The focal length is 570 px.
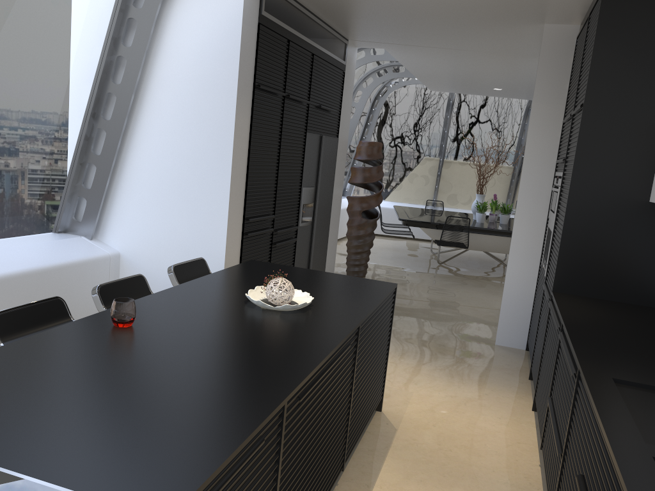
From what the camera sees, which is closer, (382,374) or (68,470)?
(68,470)

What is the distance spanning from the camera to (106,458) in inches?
52.7

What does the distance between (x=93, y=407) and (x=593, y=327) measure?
8.19 feet

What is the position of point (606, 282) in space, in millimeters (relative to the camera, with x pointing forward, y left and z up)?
(3695, -1819, -240)

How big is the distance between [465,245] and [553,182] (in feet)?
10.8

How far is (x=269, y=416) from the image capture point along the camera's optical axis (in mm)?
1641

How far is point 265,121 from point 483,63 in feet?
11.7

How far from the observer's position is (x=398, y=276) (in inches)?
317

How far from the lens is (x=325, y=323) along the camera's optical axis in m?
2.58

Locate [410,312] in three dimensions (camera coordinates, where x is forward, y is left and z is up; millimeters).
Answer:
(6197, -905, -730)

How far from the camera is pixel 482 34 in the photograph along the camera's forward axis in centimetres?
550

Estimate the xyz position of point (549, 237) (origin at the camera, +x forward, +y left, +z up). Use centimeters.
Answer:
(456, -179, 6)

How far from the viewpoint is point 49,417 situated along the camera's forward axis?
1.50 m

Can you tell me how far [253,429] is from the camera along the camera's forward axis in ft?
5.08

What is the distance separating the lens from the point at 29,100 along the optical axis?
394cm

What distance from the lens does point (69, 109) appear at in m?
4.30

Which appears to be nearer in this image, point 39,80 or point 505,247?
point 39,80

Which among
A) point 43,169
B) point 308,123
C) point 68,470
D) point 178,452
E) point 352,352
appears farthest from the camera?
point 308,123

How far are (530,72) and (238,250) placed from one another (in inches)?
191

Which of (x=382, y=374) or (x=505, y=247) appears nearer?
(x=382, y=374)

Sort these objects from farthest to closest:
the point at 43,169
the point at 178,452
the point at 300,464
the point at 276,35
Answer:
the point at 276,35 > the point at 43,169 > the point at 300,464 > the point at 178,452

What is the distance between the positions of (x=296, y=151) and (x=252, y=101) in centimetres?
108

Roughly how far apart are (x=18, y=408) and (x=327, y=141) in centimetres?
502
